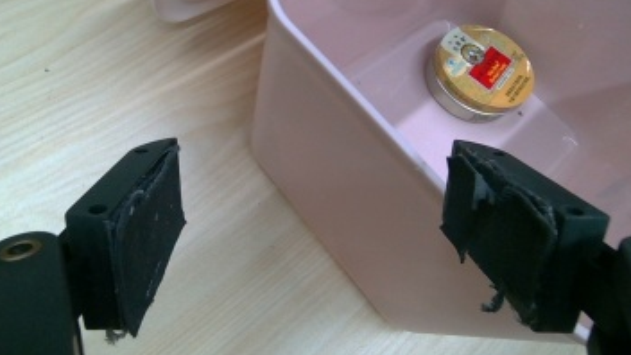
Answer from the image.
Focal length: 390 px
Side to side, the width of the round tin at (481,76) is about 2.6 in.
